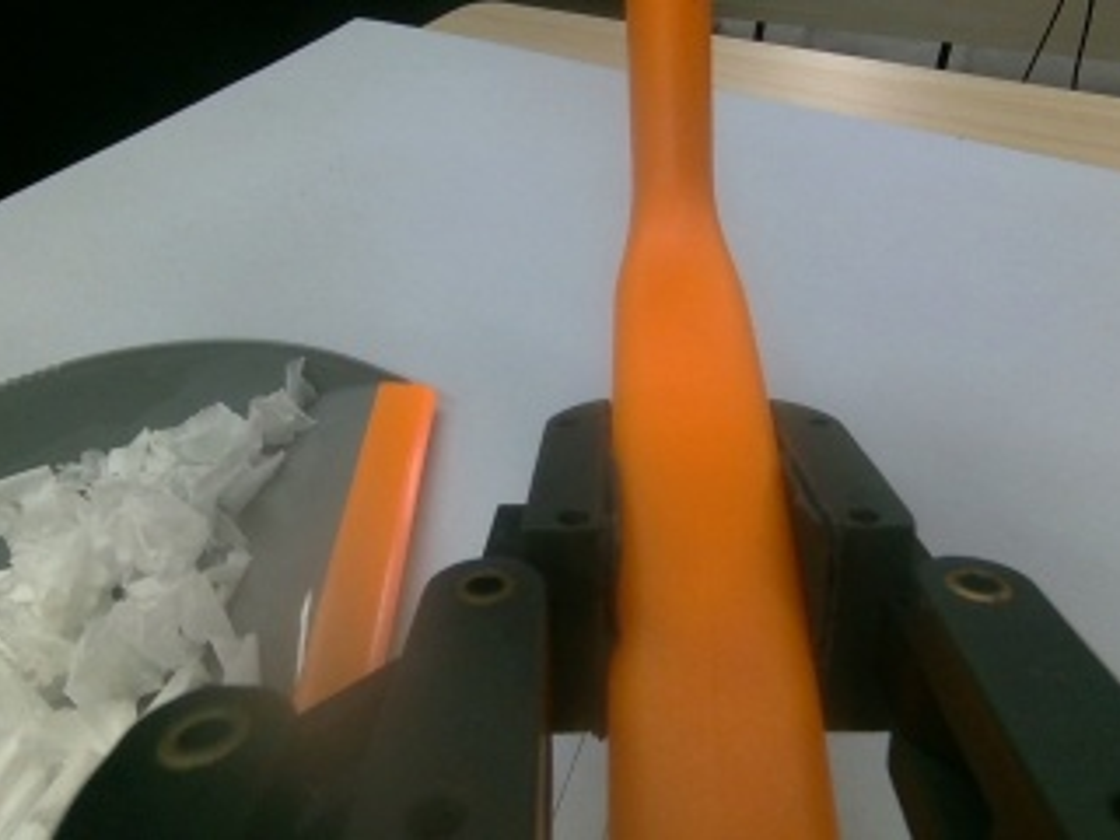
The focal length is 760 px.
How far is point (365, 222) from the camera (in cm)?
32.1
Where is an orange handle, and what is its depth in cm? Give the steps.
Position in the image: (369, 561)
Endpoints: (338, 541), (402, 558)
Span in the image = sqrt((402 - 338)**2 + (558 - 541)**2) = 66 px
Physical span ~ 1.8 cm
Depth = focal length * physical span / span in the image = 760 * 1.8 / 66 = 20.7 cm
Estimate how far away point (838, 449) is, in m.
0.093
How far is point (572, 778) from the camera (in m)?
0.156
